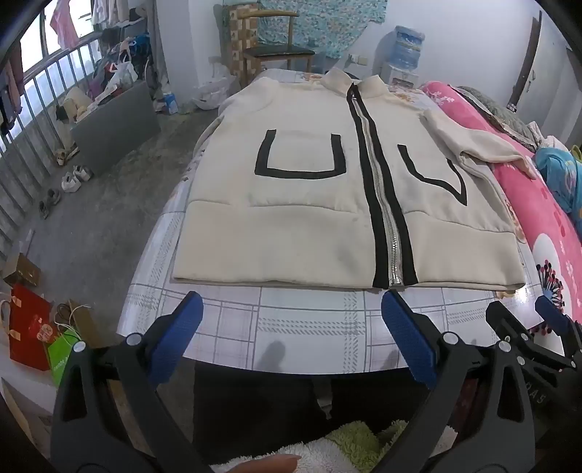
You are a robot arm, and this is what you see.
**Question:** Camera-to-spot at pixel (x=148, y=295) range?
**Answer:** Approximately 19.3 cm.

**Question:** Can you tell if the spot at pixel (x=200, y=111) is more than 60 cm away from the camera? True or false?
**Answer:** True

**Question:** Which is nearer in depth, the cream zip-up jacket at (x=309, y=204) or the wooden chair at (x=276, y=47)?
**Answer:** The cream zip-up jacket sits closer.

